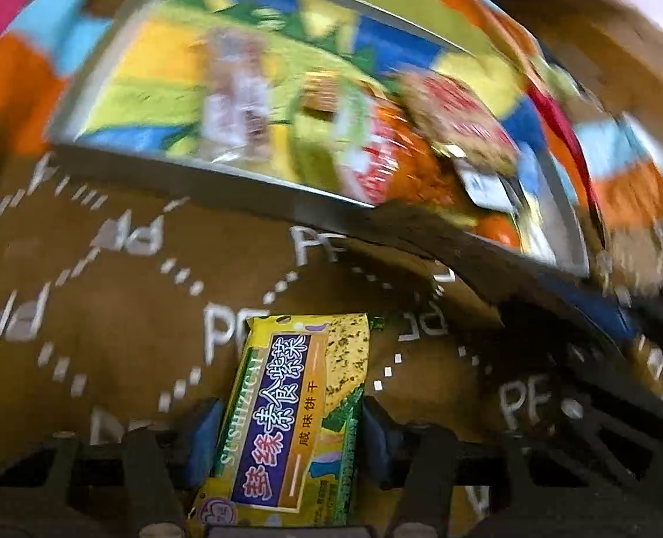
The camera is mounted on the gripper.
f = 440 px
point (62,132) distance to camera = 187 mm
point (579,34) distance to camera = 523 mm
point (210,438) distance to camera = 113 mm
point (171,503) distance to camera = 63 mm
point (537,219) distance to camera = 324 mm
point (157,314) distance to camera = 166 mm
